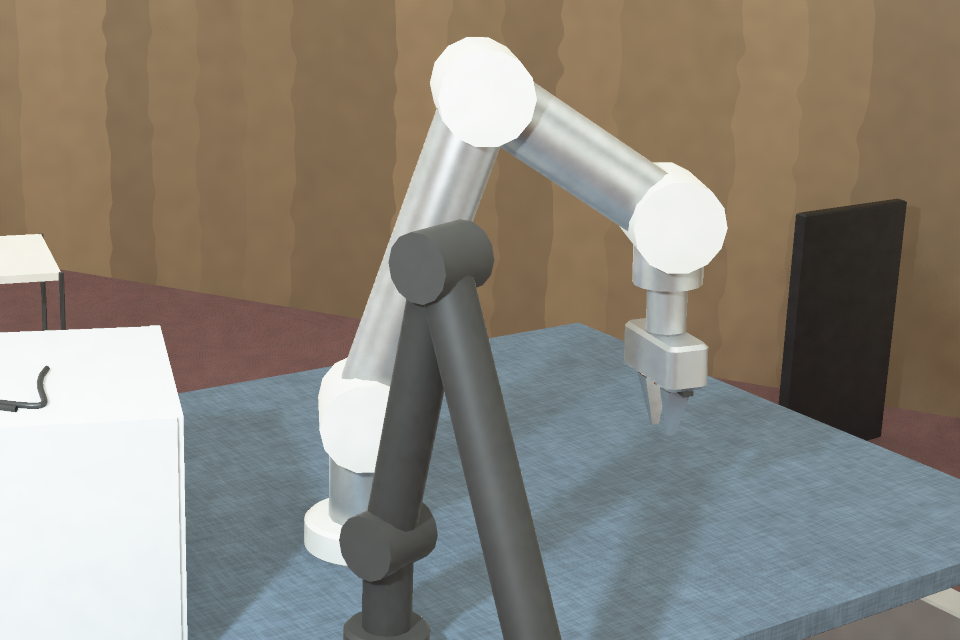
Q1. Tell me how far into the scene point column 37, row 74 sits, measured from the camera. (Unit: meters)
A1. 5.35

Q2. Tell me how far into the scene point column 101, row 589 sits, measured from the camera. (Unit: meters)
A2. 1.43

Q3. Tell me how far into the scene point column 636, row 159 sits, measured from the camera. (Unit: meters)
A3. 1.65

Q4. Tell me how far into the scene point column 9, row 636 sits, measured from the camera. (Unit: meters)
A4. 1.42

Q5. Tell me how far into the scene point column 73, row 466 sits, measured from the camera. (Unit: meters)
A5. 1.39

